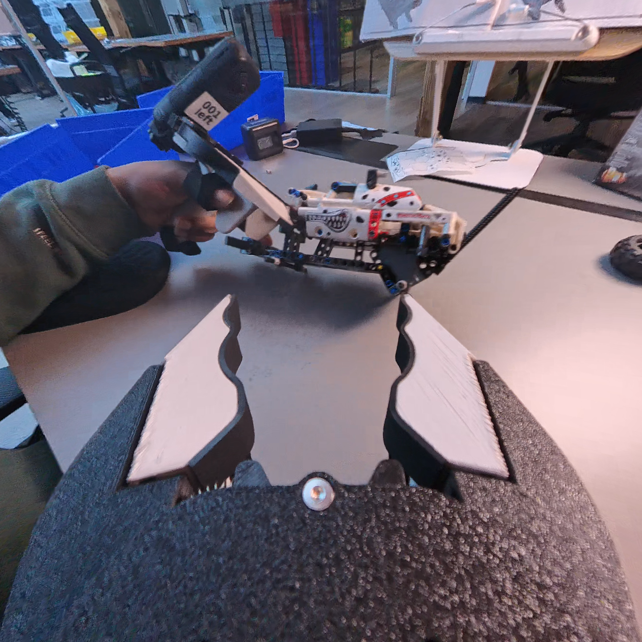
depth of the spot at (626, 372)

214 mm

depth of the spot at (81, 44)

3168 mm

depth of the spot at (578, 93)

1549 mm

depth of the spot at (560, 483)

58 mm

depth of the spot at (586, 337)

237 mm

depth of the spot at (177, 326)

286 mm

